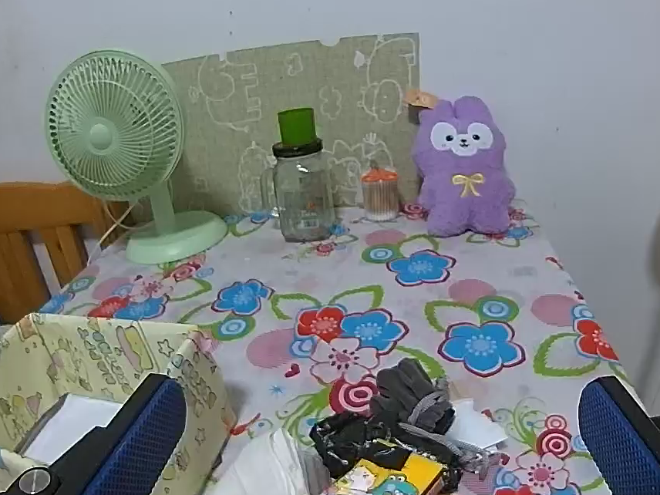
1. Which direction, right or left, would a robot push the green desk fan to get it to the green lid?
right
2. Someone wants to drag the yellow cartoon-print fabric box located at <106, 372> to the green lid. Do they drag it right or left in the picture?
right
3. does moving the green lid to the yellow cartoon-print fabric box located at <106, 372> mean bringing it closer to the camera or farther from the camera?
closer
